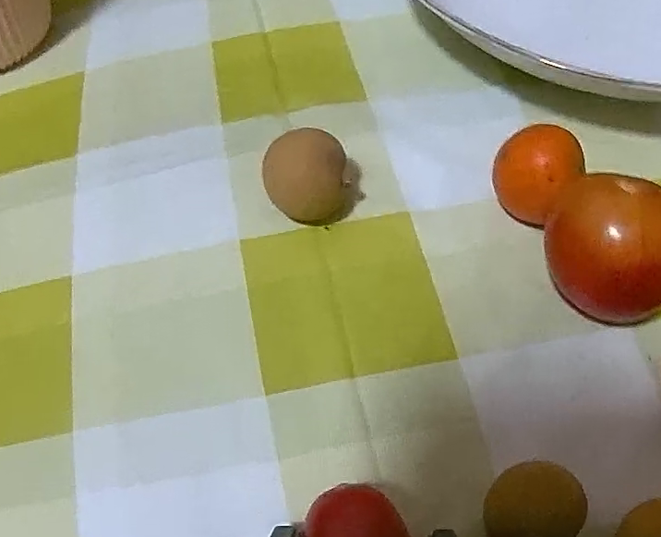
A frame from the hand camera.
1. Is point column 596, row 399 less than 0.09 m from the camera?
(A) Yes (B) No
B
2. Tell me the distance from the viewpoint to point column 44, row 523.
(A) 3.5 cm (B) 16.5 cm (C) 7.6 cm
B
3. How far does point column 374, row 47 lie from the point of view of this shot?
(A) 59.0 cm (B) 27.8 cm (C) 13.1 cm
B
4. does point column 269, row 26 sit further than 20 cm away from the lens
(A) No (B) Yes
B
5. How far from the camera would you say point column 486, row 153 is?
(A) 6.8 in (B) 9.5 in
B
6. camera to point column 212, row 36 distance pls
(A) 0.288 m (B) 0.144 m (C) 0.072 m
A
